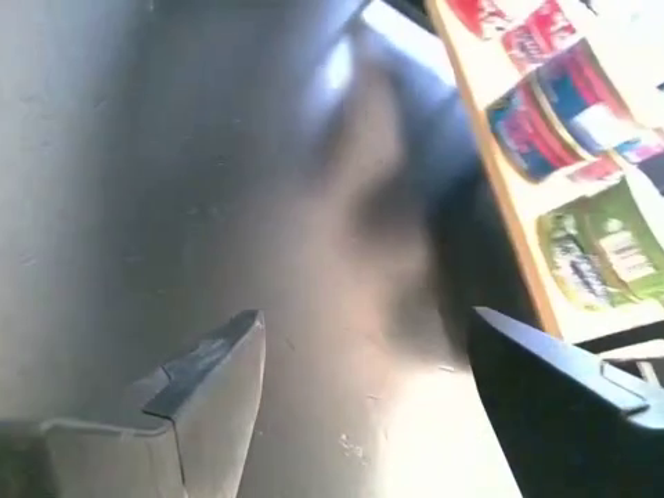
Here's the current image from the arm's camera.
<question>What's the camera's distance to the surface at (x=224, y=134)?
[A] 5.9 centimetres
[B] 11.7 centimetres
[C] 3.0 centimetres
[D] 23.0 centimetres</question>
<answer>[D]</answer>
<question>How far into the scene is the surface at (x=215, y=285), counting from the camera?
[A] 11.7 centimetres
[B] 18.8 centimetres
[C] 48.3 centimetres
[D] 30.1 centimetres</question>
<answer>[B]</answer>
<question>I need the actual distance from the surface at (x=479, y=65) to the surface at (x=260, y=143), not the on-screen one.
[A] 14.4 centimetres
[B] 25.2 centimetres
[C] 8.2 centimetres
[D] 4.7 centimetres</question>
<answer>[B]</answer>
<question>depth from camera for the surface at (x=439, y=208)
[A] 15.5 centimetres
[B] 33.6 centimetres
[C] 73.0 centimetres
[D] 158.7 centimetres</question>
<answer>[B]</answer>
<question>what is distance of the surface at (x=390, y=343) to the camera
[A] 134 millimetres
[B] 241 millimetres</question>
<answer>[B]</answer>
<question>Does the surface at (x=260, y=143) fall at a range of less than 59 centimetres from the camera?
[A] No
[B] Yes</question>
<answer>[B]</answer>
